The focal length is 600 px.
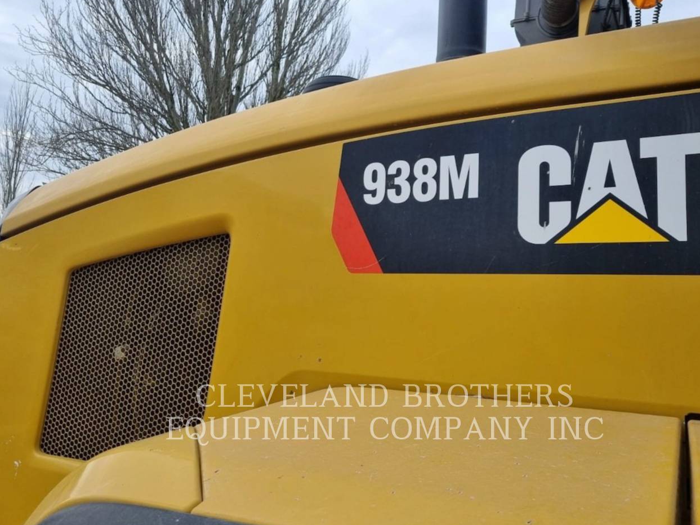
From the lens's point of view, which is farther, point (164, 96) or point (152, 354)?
point (164, 96)

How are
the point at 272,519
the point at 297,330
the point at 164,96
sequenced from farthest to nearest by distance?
1. the point at 164,96
2. the point at 297,330
3. the point at 272,519

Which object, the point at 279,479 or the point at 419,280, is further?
the point at 419,280

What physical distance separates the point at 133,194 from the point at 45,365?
0.49 metres

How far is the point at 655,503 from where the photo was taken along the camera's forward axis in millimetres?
634

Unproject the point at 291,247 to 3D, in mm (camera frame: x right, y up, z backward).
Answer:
(-118, 31, -1227)

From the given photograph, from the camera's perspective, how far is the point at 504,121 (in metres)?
1.06

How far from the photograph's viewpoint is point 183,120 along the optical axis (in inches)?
342

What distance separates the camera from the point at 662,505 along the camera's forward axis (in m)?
0.63

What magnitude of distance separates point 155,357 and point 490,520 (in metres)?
0.96

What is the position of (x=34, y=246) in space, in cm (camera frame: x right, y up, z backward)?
(-84, 4, -163)

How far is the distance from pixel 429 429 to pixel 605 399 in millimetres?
290

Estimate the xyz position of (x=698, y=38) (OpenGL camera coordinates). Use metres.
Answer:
(0.57, 0.37, -0.97)

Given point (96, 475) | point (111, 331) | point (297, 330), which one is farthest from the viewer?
point (111, 331)

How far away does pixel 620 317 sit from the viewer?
0.92 meters

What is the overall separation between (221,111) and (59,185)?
7.22 meters

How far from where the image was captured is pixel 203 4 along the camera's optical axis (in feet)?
26.9

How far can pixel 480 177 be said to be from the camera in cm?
105

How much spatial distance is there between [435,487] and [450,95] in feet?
2.38

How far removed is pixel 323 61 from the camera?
897 centimetres

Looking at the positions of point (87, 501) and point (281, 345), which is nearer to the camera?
point (87, 501)

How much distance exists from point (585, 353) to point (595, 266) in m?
0.14

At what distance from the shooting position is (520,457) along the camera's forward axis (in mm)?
773
